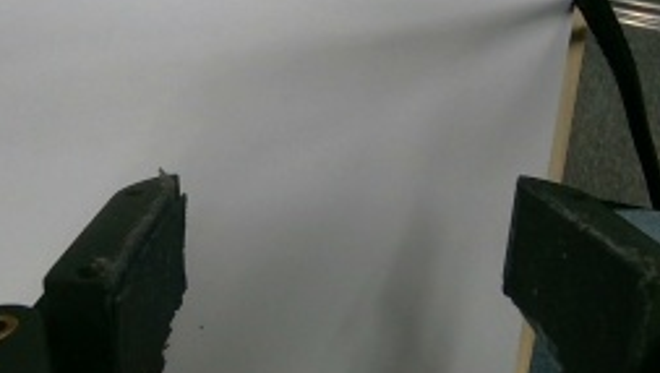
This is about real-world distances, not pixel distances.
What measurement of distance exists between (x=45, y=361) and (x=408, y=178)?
13.9 cm

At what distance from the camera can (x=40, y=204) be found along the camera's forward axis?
0.593 feet

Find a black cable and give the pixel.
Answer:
(601, 24)

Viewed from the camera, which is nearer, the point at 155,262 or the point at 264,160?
the point at 155,262

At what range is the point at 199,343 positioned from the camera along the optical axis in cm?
15.4

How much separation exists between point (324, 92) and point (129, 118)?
2.85 inches

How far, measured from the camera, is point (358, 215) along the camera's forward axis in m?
0.178

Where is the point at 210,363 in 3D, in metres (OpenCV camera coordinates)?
(-0.032, 0.047, 0.150)

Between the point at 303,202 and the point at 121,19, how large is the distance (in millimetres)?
125

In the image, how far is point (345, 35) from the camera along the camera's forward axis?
0.229 metres

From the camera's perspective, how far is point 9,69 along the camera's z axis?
0.220m

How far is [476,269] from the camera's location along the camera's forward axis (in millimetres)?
166

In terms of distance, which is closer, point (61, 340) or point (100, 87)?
point (61, 340)

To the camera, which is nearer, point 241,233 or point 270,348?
point 270,348

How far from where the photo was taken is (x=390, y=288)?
0.163 m

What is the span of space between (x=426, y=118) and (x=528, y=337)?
0.268 feet

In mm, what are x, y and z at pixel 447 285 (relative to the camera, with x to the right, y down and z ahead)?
(33, 28, 164)

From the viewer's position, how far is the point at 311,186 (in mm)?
185
